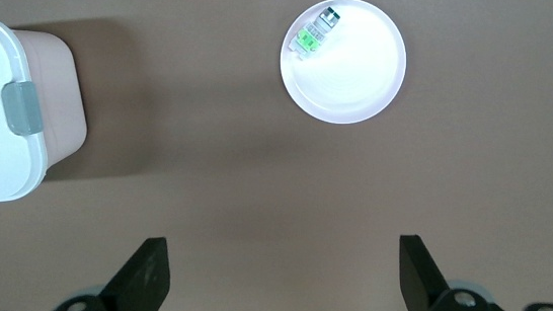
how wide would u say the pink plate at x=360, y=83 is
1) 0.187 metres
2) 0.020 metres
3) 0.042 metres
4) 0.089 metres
1

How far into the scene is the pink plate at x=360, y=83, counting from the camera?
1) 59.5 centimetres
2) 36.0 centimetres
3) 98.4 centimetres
1

